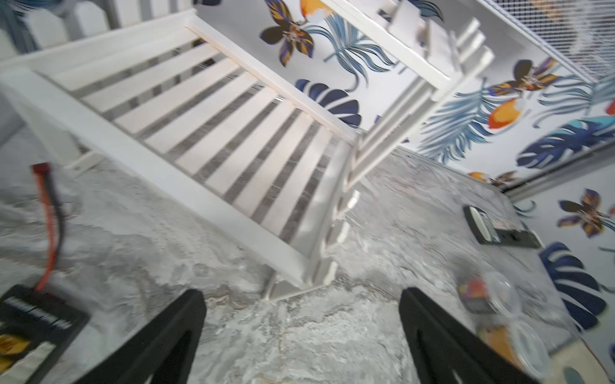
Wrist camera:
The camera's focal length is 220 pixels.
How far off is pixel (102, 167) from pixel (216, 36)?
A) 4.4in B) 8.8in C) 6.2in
B)
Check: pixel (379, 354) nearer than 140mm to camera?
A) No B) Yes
A)
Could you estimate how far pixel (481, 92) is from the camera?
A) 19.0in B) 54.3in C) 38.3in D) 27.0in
A)
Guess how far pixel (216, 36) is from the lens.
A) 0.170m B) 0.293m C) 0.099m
B)
